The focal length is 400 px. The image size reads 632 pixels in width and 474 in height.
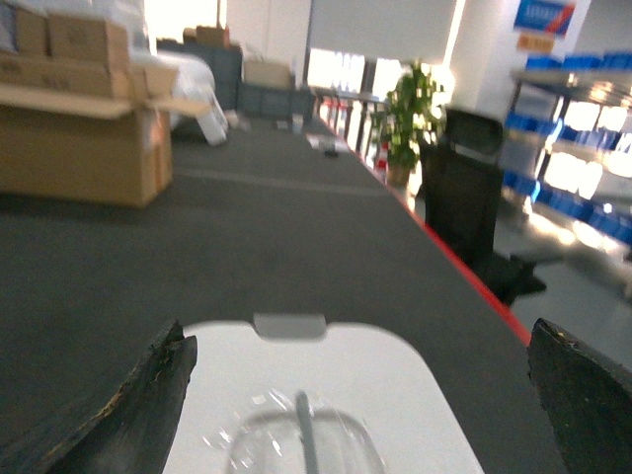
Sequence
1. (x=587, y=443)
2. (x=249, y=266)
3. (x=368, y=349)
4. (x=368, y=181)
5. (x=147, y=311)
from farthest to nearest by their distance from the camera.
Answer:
(x=368, y=181)
(x=249, y=266)
(x=147, y=311)
(x=368, y=349)
(x=587, y=443)

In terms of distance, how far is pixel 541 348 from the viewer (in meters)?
0.096

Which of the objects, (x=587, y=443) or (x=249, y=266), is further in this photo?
(x=249, y=266)

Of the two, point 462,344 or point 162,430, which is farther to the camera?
point 462,344

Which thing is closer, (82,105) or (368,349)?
(368,349)

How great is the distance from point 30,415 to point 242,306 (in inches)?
12.48

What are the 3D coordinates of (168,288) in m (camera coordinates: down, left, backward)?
(0.077, 0.267, -0.690)

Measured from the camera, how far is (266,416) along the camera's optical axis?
276mm

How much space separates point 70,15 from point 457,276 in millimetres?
991

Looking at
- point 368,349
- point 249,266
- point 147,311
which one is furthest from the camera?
point 249,266

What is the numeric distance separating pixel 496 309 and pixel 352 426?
1.981ft

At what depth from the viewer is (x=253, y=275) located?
2.546ft

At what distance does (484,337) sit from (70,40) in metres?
1.059

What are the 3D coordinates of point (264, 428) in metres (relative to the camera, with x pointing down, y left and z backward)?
(0.125, 0.039, -0.268)

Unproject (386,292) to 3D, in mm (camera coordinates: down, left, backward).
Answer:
(96, -127, -787)

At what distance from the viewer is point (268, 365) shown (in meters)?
0.317

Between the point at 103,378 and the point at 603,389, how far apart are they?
3.81 inches

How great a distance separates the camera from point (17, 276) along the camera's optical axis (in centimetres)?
65.4

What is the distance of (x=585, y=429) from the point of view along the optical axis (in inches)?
3.18

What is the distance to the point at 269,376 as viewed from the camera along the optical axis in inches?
12.10

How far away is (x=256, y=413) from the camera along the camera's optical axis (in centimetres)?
27.7

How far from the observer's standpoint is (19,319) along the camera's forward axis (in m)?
0.563

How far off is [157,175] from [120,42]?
324mm
